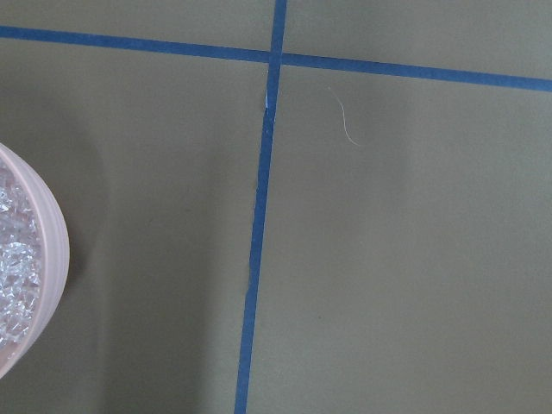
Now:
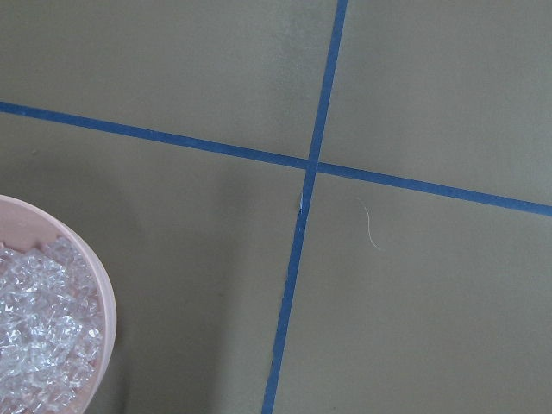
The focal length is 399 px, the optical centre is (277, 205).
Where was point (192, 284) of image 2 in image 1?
[155, 201]
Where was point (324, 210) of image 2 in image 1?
[293, 108]
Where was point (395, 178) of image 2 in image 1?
[370, 63]
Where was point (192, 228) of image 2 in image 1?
[148, 140]
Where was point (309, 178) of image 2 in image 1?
[273, 72]
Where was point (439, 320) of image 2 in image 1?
[428, 216]
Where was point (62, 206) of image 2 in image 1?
[2, 129]
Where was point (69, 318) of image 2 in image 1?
[18, 245]
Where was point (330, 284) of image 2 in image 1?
[306, 188]
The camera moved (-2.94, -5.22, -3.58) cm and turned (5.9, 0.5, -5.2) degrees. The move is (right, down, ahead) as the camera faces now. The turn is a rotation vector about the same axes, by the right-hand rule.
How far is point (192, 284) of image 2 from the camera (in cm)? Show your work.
Match in image 1: (155, 201)
Lens distortion: small
Corrected for the turn = (155, 201) rotated by (-5.9, -0.5, 5.2) degrees = (150, 231)
Parallax in y = 231 − 284 = -53 px
Pixels from centre = 231 − 205 = 26 px
Depth = (focal length × move down − pixels from centre × move ahead) / parallax = (399 × (-5.22) − 26 × (-3.58)) / (-53) = (-2082.78 − (-93.08)) / (-53) = -1989.7 / (-53) = 37.5 cm
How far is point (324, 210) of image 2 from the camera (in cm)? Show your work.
Match in image 1: (293, 108)
Lens distortion: small
Corrected for the turn = (293, 108) rotated by (-5.9, -0.5, 5.2) degrees = (296, 152)
Parallax in y = 152 − 210 = -58 px
Pixels from centre = 152 − 205 = -53 px
Depth = (focal length × move down − pixels from centre × move ahead) / parallax = (399 × (-5.22) − (-53) × (-3.58)) / (-58) = (-2082.78 − 189.74) / (-58) = -2272.52 / (-58) = 39.2 cm
